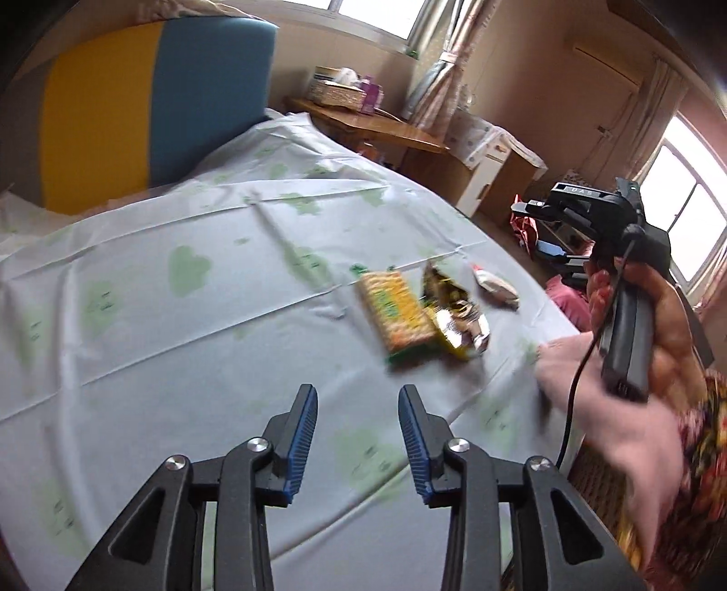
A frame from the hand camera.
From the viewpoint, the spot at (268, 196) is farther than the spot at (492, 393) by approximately 9 cm.
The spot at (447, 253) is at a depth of 40 cm.
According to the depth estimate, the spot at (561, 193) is 18 cm from the camera.
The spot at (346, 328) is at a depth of 25 cm.
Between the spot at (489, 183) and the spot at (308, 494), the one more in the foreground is the spot at (308, 494).
